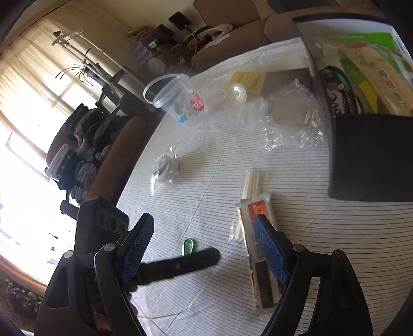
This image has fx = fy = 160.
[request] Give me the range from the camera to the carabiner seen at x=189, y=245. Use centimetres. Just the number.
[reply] 22.0
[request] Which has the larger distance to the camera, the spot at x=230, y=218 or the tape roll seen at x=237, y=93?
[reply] tape roll seen at x=237, y=93
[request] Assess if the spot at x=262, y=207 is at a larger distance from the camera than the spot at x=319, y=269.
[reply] Yes
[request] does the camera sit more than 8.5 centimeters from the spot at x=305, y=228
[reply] Yes
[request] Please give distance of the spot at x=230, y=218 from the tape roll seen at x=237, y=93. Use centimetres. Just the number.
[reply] 25.9
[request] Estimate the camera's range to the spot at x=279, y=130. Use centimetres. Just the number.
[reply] 19.6
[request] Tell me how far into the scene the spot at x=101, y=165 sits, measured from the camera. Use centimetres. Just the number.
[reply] 86.9
